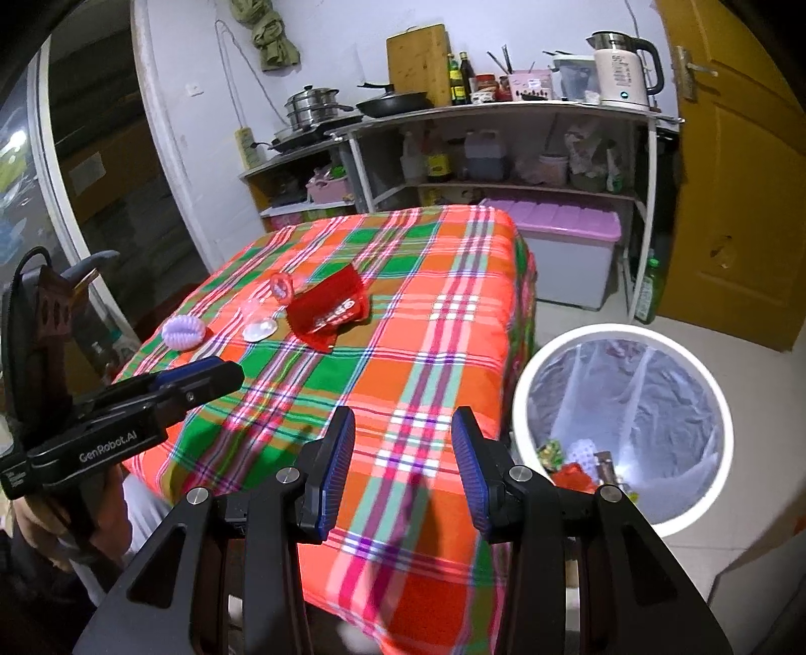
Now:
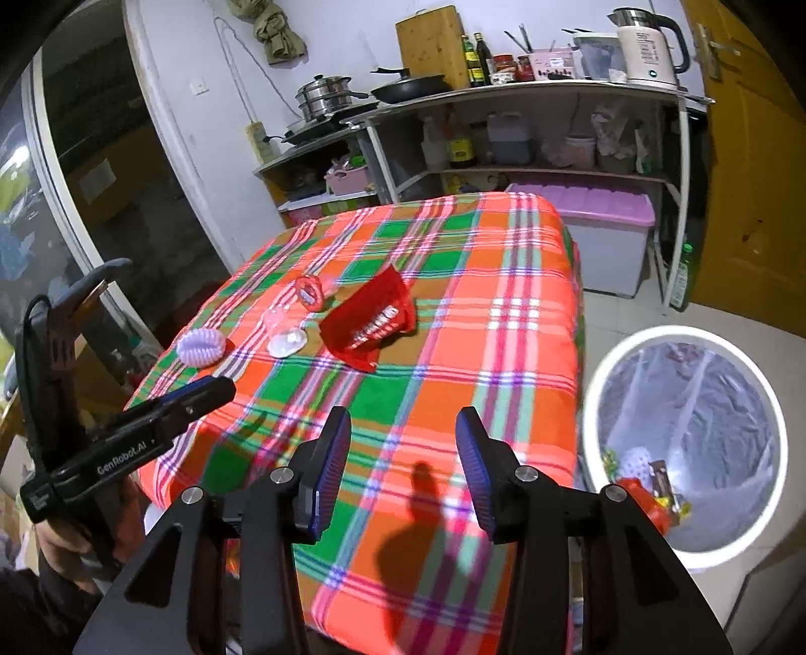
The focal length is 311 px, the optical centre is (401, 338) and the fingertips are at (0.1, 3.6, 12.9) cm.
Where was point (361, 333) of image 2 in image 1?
[322, 320]
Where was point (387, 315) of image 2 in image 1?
[345, 306]
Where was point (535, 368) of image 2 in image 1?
[466, 350]
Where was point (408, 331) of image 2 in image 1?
[362, 320]
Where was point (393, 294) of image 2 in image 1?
[352, 289]
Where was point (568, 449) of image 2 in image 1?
[490, 417]
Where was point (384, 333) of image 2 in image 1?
[341, 320]
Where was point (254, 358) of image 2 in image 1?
[230, 343]
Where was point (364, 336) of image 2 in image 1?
[324, 322]
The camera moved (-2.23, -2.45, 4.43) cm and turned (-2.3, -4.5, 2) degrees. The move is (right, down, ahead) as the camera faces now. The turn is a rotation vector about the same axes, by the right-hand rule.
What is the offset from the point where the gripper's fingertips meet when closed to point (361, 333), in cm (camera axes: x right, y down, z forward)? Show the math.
Same point in image 1: (322, 320)
Lens distortion: small
With the camera's turn undone = (322, 320) rotated by (2.3, 4.5, -2) degrees = (347, 310)
Parallax in y = 310 - 333 = -23 px
Pixels from centre = 310 - 338 = -28 px
Depth = (focal length × move down - pixels from centre × move ahead) / parallax = (311 × (-2.45) - (-28) × 4.43) / (-23) = (-761.95 - (-124.04)) / (-23) = -637.91 / (-23) = 27.7 cm
Right of the camera = (x - centre x) × depth / focal length = (361 - 401) × 27.7 / 311 = -3.6 cm
Down from the camera = (y - centre y) × depth / focal length = (333 - 338) × 27.7 / 311 = -0.4 cm
Offset = (right, down, depth) - fingertips = (-3.6, -0.4, 27.7) - (0.1, 3.6, 12.9) = (-3.7, -4.0, 14.8) cm
Would closing now pinch that exact spot? no
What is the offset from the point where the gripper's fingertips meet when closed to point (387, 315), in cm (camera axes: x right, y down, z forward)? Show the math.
Same point in image 1: (345, 306)
Lens distortion: small
With the camera's turn undone = (345, 306) rotated by (2.3, 4.5, -2) degrees = (368, 295)
Parallax in y = 295 - 315 = -20 px
Pixels from centre = 295 - 338 = -43 px
Depth = (focal length × move down - pixels from centre × move ahead) / parallax = (311 × (-2.45) - (-43) × 4.43) / (-20) = (-761.95 - (-190.49)) / (-20) = -571.46 / (-20) = 28.6 cm
Right of the camera = (x - centre x) × depth / focal length = (387 - 401) × 28.6 / 311 = -1.3 cm
Down from the camera = (y - centre y) × depth / focal length = (315 - 338) × 28.6 / 311 = -2.1 cm
Offset = (right, down, depth) - fingertips = (-1.3, -2.1, 28.6) - (0.1, 3.6, 12.9) = (-1.4, -5.7, 15.7) cm
Would closing now pinch that exact spot? no
